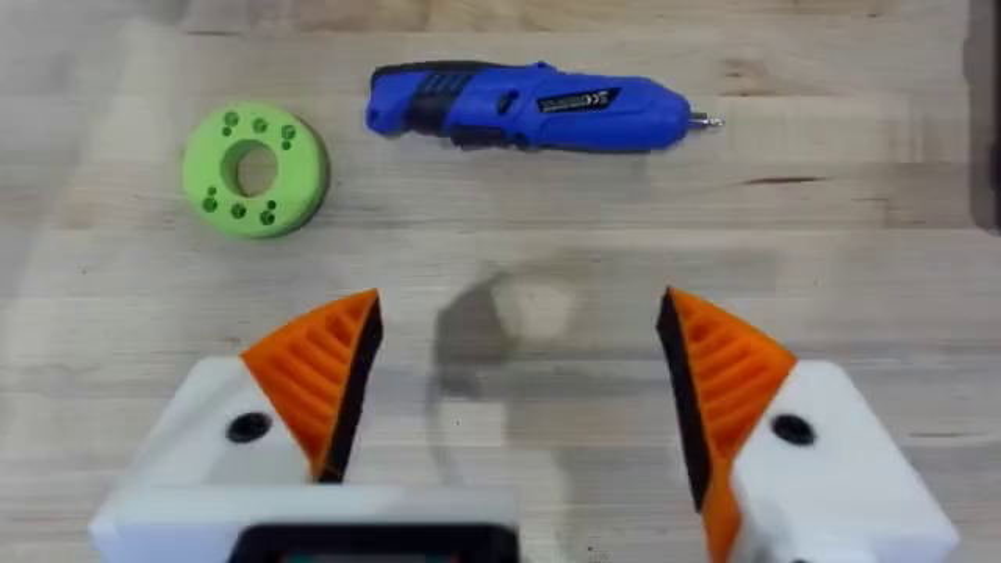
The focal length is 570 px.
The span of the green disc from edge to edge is 3.6 inches.
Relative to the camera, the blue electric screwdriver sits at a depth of 13.9 inches.
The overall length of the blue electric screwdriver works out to 7.9 inches.
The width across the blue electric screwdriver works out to 2.0 inches.
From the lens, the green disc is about 14.7 inches away.
